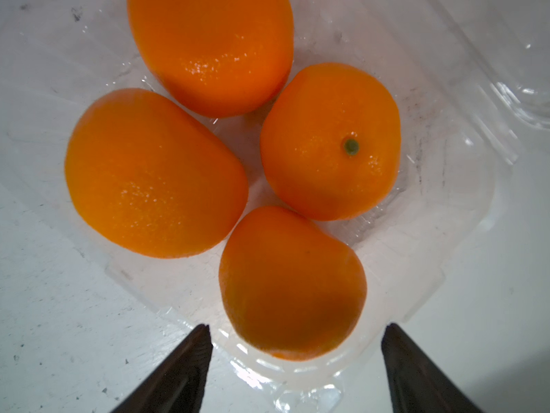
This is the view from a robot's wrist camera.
[request] Does the orange at [156, 179] appear on the left or right relative to the tool tip?
[reply] left
[request] Does the container at [53, 52] appear on the left or right relative to the tool tip?
[reply] left
[request] How far forward is the orange at [156, 179], measured from the fingertips along where the gripper points?
[reply] 18mm
[request] How far in front of the tool tip does the container at [53, 52] sit along the approach axis, ignoring sideways offset?
[reply] 101mm
